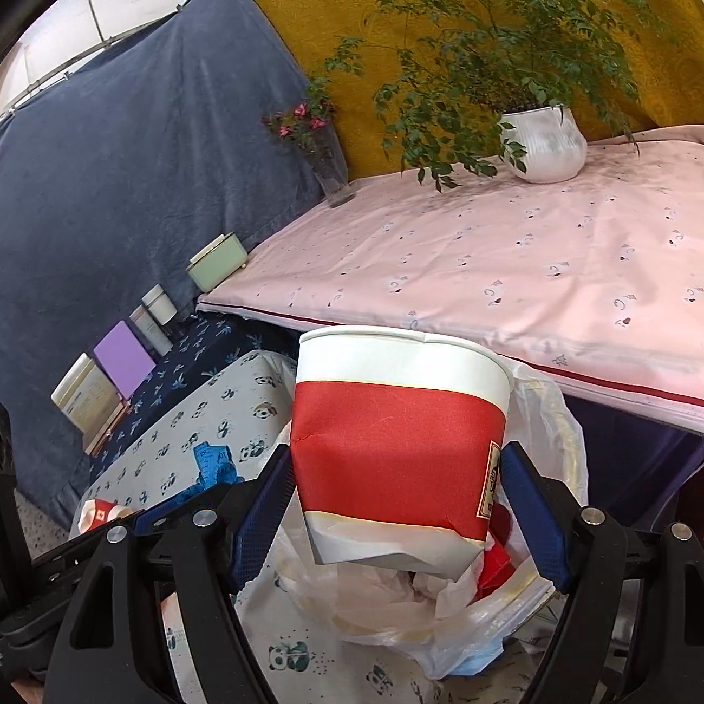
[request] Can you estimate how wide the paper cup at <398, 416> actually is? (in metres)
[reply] 0.074 m
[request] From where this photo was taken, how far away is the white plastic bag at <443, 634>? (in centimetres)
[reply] 13.4 cm
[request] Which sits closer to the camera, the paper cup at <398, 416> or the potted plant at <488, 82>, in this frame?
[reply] the paper cup
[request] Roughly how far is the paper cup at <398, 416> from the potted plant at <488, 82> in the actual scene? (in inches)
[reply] 24.3 in
